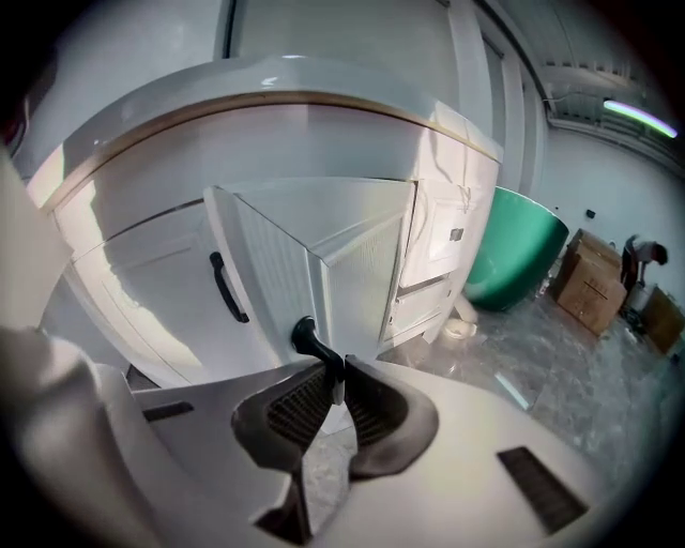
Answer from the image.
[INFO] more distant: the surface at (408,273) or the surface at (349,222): The surface at (408,273).
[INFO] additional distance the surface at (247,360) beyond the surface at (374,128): 10.8cm.
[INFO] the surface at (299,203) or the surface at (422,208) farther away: The surface at (422,208).
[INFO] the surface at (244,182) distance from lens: 14.7cm.
